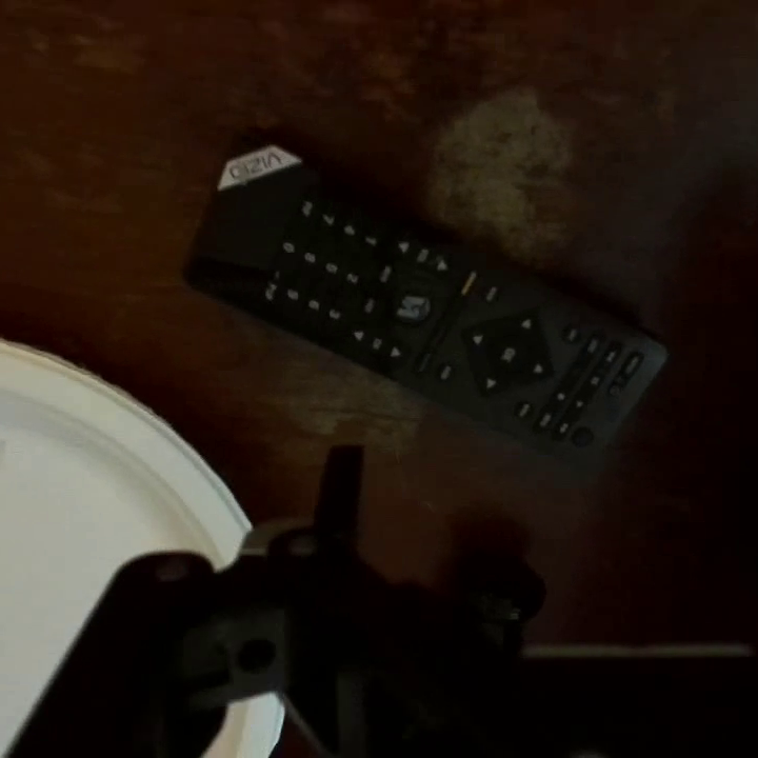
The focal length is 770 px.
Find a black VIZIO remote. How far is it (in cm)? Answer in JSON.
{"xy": [353, 277], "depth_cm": 25.6}
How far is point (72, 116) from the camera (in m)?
0.260
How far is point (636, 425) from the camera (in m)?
0.308
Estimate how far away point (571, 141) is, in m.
0.262
